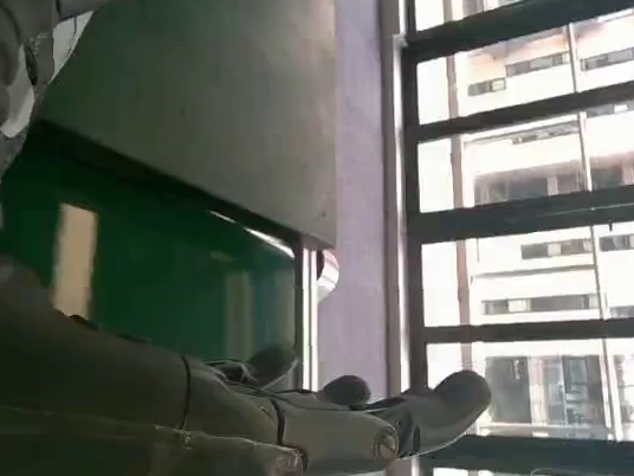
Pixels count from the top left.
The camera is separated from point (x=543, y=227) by 2.39 meters.
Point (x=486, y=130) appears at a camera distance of 2.65 meters.
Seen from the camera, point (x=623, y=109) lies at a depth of 2.34 meters.
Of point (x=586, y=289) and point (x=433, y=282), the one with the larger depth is point (x=433, y=282).
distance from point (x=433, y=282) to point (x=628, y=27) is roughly 1.57 meters
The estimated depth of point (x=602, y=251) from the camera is 2.25 meters.
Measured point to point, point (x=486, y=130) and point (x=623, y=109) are 0.65 meters apart.
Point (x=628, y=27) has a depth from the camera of 2.42 meters.
